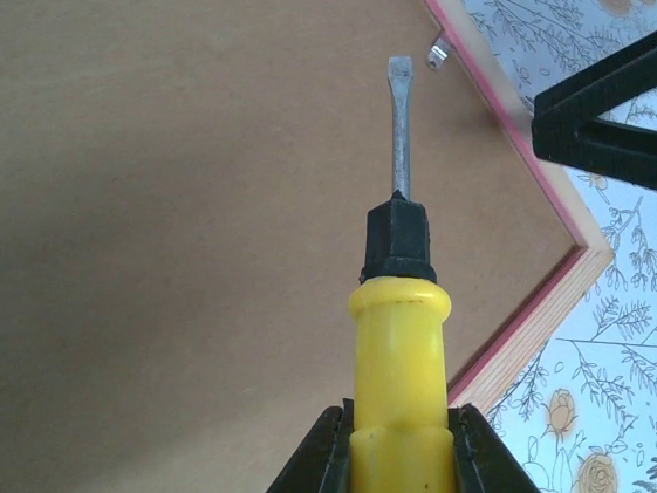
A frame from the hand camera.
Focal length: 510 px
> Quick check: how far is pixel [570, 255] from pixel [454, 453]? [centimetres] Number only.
19.5
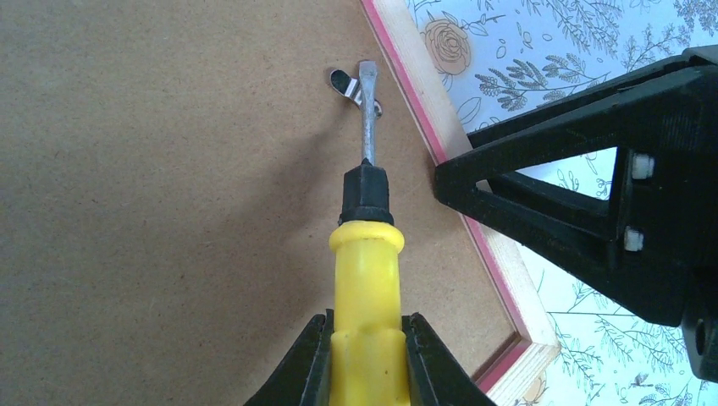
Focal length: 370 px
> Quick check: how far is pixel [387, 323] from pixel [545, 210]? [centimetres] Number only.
8.6
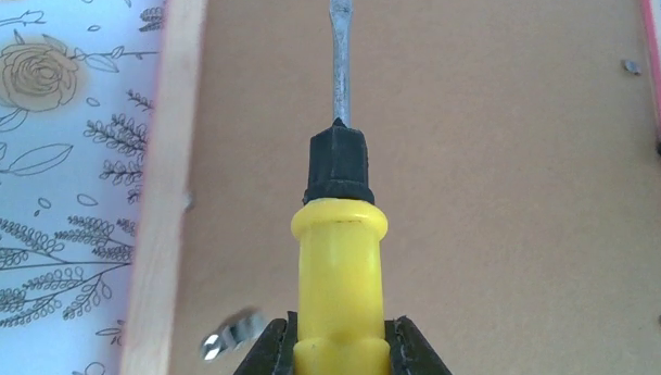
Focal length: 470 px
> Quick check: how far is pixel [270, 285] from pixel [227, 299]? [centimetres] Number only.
1.8
